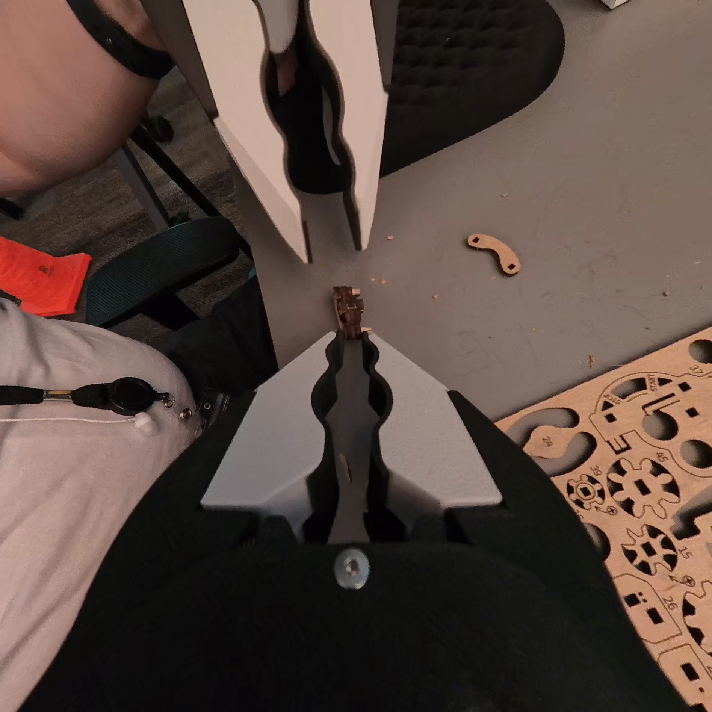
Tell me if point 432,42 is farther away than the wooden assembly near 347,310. Yes.
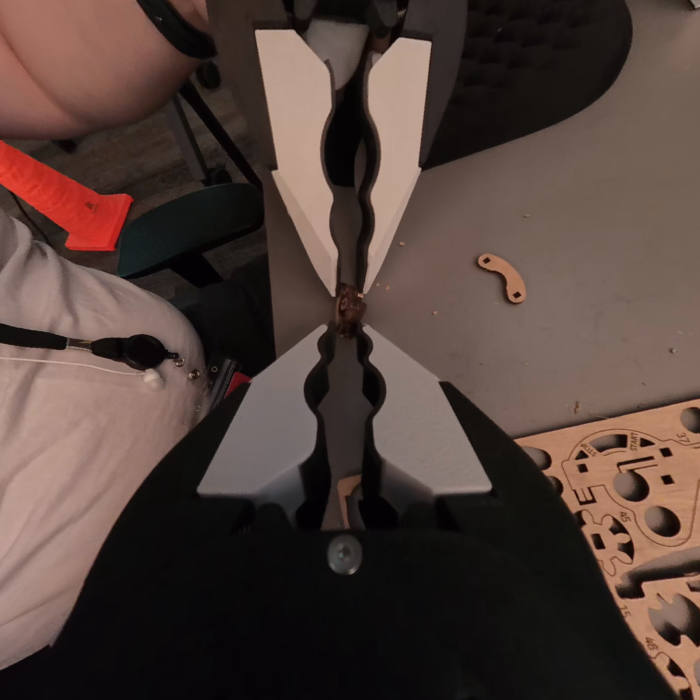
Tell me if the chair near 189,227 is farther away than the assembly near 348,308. Yes.
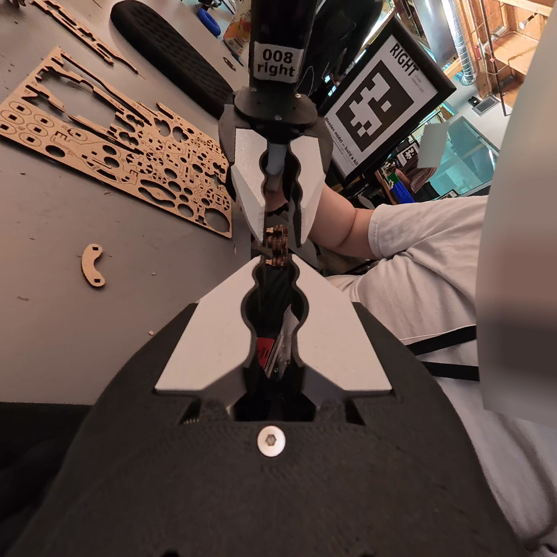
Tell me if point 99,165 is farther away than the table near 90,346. Yes.
